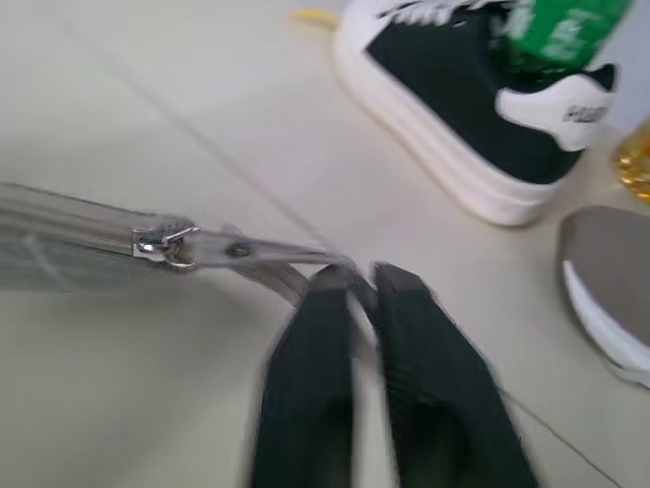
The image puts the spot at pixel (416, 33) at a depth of 306 mm.
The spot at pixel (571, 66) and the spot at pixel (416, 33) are 112 mm apart.
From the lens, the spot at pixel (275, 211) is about 264 mm away.
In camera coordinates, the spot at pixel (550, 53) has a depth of 252 mm.
